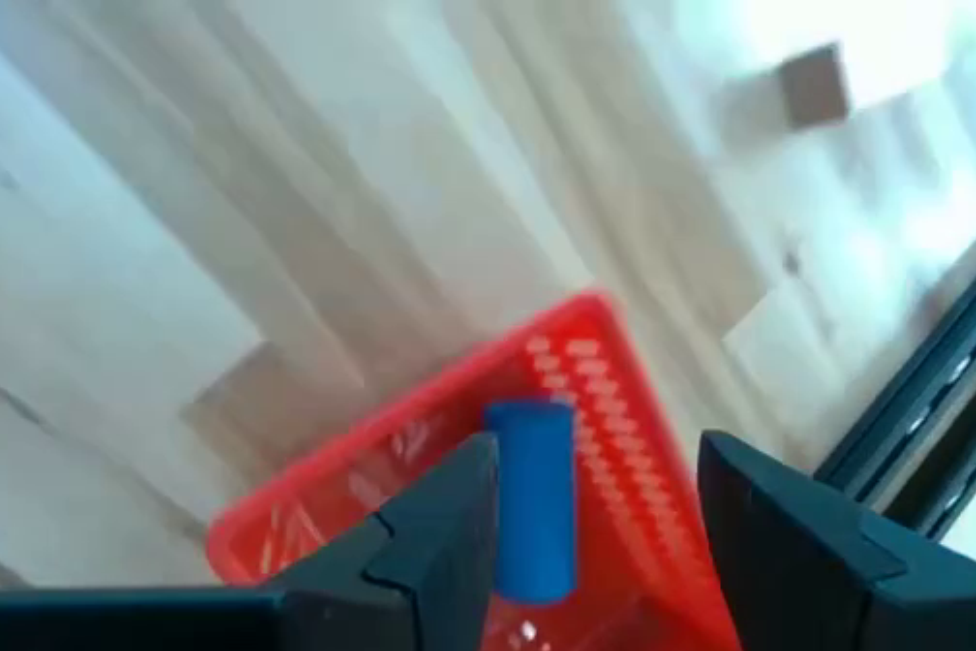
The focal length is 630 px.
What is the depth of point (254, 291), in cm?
18.3
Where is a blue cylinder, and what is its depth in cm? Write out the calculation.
Pixel: (531, 425)
Edges: (530, 402), (534, 603)
Apparent span = sqrt((534 - 530)^2 + (603 - 402)^2) = 201 px
Real span: about 6.5 cm
Distance = focal length * real span / apparent span = 630 * 6.5 / 201 = 20.4 cm
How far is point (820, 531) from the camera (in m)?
0.069
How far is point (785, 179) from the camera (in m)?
0.269
